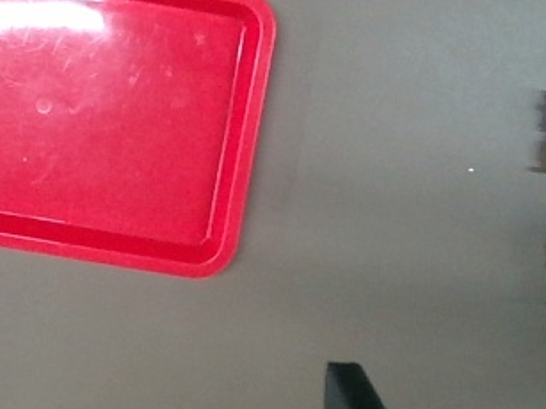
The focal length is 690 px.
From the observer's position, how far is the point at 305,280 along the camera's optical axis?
68.8 centimetres

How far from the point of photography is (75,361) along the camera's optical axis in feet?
2.182

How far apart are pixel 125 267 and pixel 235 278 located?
0.107m

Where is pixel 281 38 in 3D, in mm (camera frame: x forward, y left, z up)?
(639, -7, 155)

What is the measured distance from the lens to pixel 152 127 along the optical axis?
24.92 inches

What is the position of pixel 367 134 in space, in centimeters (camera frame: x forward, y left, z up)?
(67.1, -8.7, 6.8)

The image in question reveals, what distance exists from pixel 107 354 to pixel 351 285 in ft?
0.807

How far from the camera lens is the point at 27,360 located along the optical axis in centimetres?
65.6

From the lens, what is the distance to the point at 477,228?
0.708 metres

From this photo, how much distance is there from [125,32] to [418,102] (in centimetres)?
28.4

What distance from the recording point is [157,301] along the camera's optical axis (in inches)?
26.27

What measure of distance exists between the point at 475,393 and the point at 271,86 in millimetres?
371

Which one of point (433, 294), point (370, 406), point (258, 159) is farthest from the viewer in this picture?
point (433, 294)

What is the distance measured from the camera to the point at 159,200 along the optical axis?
2.123ft

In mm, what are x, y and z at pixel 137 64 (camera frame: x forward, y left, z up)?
(620, 125, 129)

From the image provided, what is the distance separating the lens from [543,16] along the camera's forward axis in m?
0.678

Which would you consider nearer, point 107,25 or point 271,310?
point 107,25

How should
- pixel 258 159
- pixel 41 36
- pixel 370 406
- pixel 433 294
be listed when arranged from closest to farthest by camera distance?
pixel 370 406 → pixel 41 36 → pixel 258 159 → pixel 433 294

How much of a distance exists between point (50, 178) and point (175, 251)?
13.6 centimetres

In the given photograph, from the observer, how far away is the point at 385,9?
0.651m

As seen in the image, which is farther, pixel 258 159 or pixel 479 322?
pixel 479 322

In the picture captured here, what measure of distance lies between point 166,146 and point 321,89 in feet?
0.508

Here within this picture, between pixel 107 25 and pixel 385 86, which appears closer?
pixel 107 25
